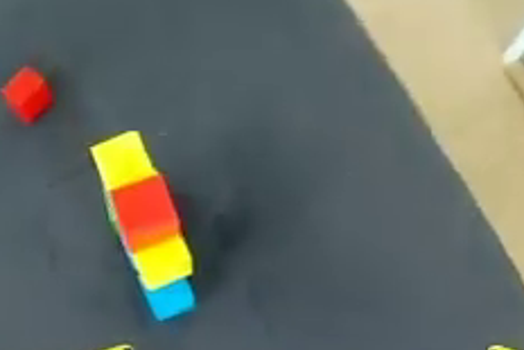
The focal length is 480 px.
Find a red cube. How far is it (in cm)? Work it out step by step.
Position in the image: (145, 213)
Endpoints: (133, 183), (156, 242)
Size in the image = √((156 − 133)² + (242 − 183)²) = 63 px
Actual size ≈ 3.4 cm
Depth = focal length × actual size ÷ size in the image = 480 × 3.4 ÷ 63 = 25.9 cm
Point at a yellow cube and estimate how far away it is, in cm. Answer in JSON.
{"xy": [161, 265], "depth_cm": 26.6}
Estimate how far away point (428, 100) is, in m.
1.448
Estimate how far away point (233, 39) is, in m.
0.442
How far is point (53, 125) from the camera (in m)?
0.362
